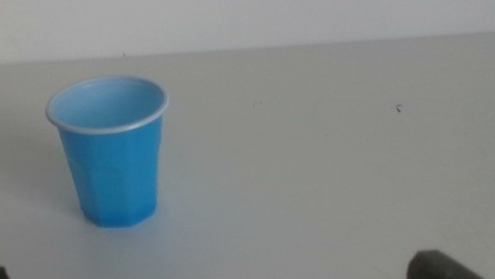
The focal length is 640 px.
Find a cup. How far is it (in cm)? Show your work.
Pixel: (105, 112)
Edge pixels: (107, 77), (107, 225)
Apparent size = 225 - 77 = 148 px
Real size ~ 9.5 cm
Distance = focal length * real size / apparent size = 640 * 9.5 / 148 = 41.1 cm
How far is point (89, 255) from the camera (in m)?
0.39
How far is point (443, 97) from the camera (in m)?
0.56
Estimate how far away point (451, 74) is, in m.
0.60
